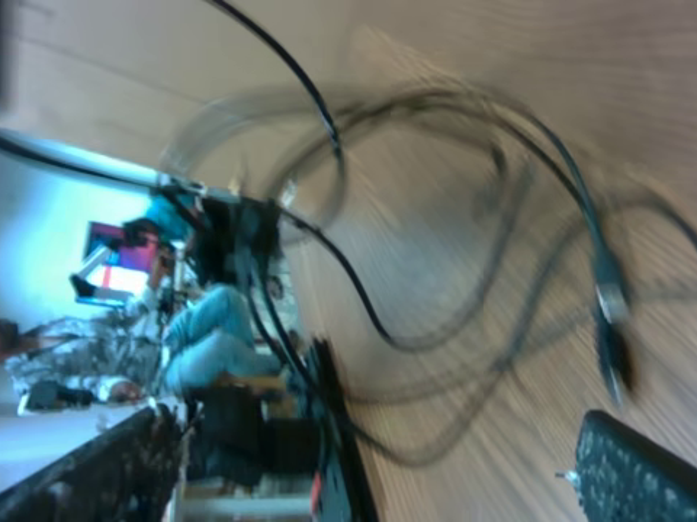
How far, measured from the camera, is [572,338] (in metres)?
0.271

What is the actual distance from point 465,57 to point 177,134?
2.081 feet

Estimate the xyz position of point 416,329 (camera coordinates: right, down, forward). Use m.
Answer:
(0.062, 0.063, 0.427)

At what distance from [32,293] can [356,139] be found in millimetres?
2884

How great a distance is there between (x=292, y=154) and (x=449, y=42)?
0.527 metres

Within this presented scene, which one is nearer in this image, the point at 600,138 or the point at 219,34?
the point at 600,138

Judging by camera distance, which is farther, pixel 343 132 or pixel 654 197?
pixel 343 132

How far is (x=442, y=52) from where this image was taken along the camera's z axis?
0.482 m

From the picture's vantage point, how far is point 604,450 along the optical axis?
78 mm

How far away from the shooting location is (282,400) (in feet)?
1.689

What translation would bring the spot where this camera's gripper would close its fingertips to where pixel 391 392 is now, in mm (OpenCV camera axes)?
(34, 90, 351)

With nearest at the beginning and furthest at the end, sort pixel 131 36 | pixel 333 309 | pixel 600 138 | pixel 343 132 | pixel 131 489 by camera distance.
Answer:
pixel 131 489, pixel 600 138, pixel 333 309, pixel 343 132, pixel 131 36

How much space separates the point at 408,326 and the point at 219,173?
0.664 meters

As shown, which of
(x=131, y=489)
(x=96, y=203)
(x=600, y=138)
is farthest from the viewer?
(x=96, y=203)

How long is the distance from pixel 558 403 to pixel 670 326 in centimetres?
8.1

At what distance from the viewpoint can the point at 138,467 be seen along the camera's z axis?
0.250ft

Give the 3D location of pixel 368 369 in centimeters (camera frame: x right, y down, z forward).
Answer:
(2.2, 11.3, 49.4)

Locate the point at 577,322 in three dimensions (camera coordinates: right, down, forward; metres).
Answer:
(0.136, 0.037, 0.270)

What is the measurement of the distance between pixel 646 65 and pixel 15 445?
1.759 ft

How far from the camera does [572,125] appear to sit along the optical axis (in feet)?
0.992

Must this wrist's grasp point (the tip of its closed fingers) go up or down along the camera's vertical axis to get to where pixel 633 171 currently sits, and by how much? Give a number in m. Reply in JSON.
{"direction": "up", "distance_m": 0.085}

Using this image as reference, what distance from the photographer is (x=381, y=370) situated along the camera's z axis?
471 mm

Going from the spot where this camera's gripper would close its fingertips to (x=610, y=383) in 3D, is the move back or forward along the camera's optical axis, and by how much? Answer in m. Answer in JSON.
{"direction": "forward", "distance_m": 0.149}

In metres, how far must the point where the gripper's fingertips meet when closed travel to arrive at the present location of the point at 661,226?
0.215

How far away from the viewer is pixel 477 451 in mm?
326

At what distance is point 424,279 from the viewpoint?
1.412 ft

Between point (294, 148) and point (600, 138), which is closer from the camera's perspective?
point (600, 138)
